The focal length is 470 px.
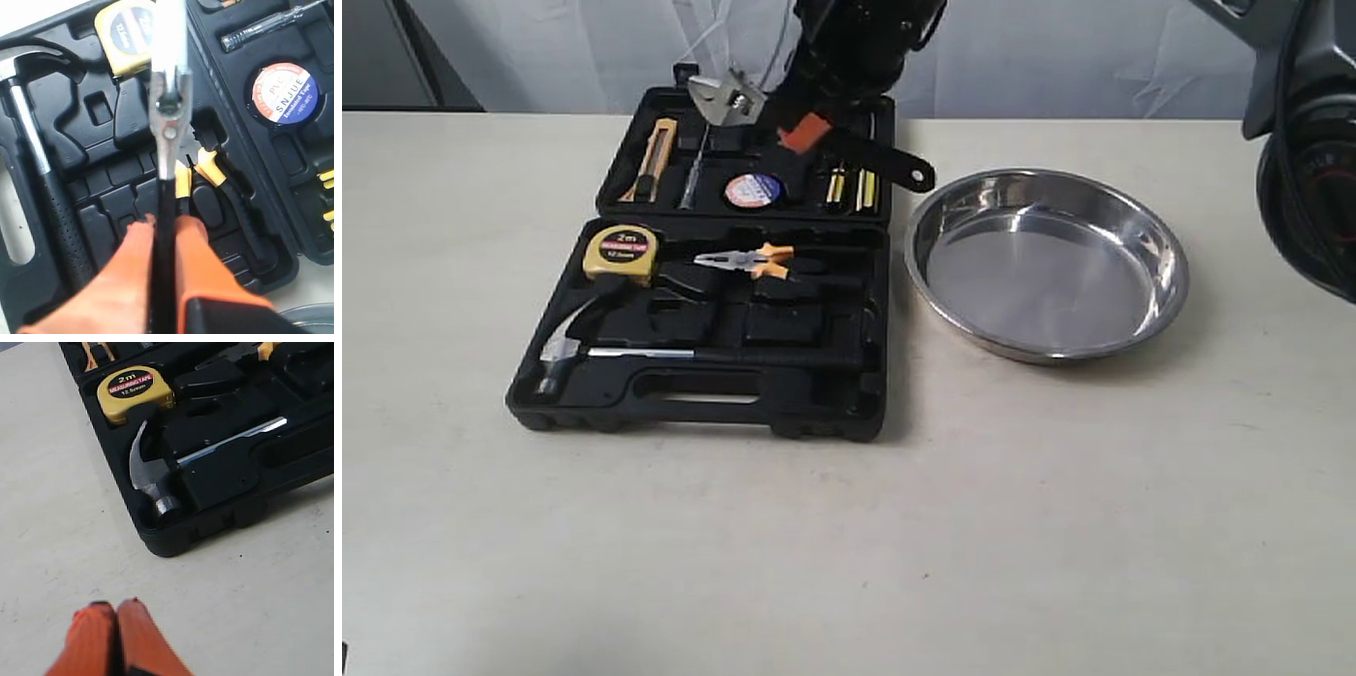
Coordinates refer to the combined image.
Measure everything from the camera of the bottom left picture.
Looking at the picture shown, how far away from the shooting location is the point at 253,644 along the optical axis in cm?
26.4

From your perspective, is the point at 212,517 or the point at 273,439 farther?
the point at 273,439

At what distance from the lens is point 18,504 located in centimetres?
38.5

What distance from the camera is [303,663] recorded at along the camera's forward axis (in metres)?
0.252

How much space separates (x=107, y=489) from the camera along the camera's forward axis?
374 millimetres

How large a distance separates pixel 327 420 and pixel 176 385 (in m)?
0.125

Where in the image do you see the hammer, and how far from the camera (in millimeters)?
(155, 465), 330 millimeters

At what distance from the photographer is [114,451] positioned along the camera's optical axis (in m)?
0.352

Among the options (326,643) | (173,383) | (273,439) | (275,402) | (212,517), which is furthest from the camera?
(173,383)

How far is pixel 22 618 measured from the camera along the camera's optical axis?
304mm

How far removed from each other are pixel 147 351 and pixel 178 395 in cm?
7.6

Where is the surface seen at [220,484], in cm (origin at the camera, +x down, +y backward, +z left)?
(-1.5, -30.1, -3.3)

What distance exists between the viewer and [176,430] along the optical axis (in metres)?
0.357

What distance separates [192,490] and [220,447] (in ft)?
0.142

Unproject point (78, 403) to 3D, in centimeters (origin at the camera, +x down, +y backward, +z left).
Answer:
(-10.6, -47.3, 8.9)

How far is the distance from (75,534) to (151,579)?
2.99 inches

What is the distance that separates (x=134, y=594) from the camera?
0.986 feet

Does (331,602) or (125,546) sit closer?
(331,602)
